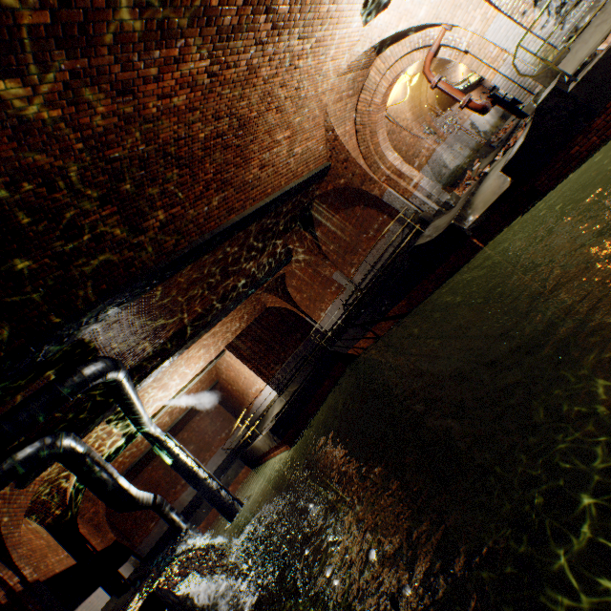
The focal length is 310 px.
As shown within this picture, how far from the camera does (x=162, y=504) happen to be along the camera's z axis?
15.6 metres

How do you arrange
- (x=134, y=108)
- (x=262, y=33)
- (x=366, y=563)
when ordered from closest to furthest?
(x=134, y=108) → (x=262, y=33) → (x=366, y=563)

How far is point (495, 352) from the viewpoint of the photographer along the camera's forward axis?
33.7 ft

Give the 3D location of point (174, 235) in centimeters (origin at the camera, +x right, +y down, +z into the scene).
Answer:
(-284, -152, 660)

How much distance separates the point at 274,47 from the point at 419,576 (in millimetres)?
12734

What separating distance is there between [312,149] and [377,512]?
1285 cm

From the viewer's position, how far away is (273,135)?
24.8 feet

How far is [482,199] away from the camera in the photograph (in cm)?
849

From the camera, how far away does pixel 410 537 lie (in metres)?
9.45

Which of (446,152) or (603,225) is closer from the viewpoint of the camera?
(603,225)

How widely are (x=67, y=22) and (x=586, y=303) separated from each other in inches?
443

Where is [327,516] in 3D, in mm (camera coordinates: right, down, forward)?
(1026, 9631, 13977)

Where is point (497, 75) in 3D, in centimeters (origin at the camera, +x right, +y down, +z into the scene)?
(502, -599, 797)

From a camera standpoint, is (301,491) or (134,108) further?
(301,491)

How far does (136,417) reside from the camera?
37.1 ft

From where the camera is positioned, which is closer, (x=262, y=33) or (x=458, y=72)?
(x=262, y=33)

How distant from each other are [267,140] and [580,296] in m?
9.00

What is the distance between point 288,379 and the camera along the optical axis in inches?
651

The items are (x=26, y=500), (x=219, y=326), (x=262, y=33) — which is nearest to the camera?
(x=262, y=33)

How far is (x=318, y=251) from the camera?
15164 mm

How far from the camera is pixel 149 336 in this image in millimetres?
9234

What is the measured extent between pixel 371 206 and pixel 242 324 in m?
9.23

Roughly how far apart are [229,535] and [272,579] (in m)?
4.84
